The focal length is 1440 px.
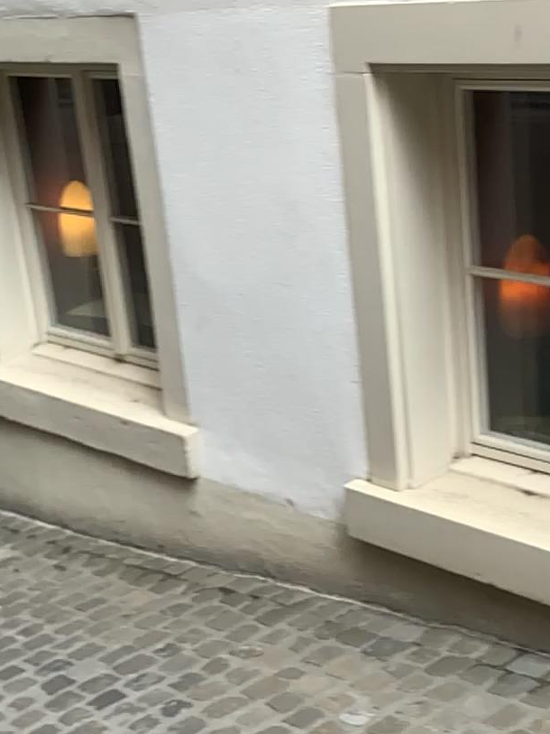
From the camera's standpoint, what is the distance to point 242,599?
13.4 ft

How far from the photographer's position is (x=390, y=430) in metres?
3.64

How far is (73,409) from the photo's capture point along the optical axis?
16.3 ft

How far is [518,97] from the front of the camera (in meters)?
3.67

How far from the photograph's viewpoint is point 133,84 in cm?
423

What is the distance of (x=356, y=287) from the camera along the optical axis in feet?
11.8

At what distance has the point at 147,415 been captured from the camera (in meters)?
4.58

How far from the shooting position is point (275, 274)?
3.90 meters
